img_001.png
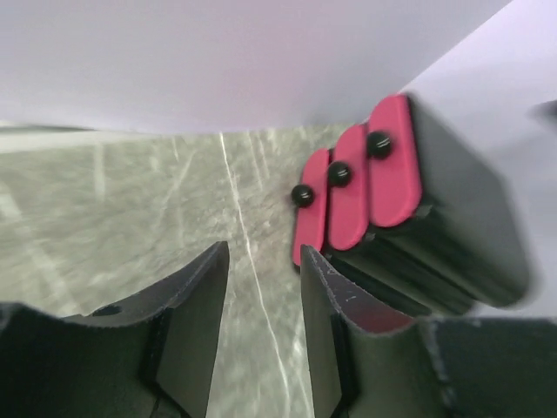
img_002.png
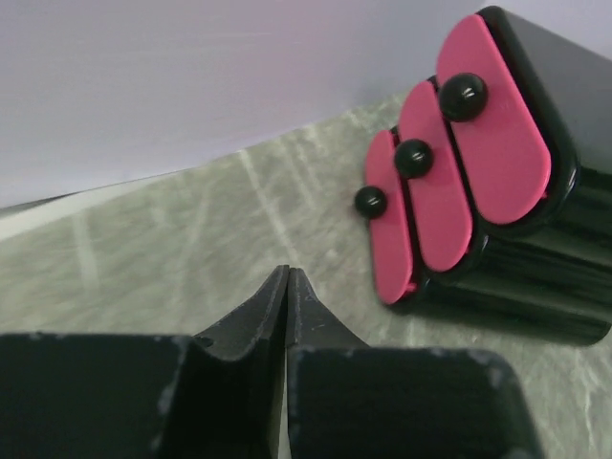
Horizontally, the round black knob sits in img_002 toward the right.
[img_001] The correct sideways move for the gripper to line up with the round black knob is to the right.
